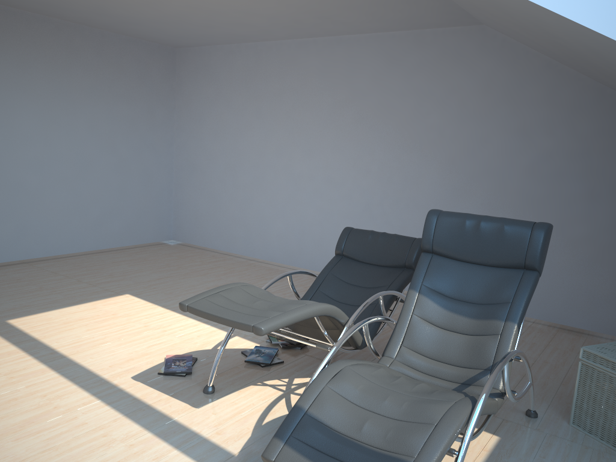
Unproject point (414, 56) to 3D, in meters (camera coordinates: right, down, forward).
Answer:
(1.16, -1.92, 5.85)

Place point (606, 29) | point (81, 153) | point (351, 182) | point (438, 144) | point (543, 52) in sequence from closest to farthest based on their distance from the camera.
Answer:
point (606, 29) < point (543, 52) < point (438, 144) < point (351, 182) < point (81, 153)

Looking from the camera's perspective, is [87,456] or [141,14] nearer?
[87,456]

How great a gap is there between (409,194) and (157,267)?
3226 mm

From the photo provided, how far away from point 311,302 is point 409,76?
368cm

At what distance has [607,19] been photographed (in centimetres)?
232

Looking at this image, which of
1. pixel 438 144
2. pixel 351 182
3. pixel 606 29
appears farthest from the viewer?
pixel 351 182

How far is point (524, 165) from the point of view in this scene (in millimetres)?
5302

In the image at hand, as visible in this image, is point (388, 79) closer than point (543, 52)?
No

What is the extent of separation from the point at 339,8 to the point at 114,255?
4.34 metres

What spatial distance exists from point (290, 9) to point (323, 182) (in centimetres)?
214

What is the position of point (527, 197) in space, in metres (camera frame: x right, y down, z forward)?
(2.18, -0.34, 5.31)

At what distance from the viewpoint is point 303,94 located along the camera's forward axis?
672cm

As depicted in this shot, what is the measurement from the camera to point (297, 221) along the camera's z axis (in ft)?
22.8

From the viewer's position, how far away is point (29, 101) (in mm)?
6269

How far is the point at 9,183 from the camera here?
245 inches

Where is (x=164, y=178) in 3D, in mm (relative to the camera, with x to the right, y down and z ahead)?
(-2171, -788, 8074)

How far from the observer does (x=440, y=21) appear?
5.37 meters

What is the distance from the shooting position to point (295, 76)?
676 centimetres

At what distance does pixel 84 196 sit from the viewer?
702 cm

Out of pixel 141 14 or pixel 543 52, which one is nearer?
pixel 543 52

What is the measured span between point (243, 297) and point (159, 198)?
5.30m

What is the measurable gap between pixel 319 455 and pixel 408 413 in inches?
16.4
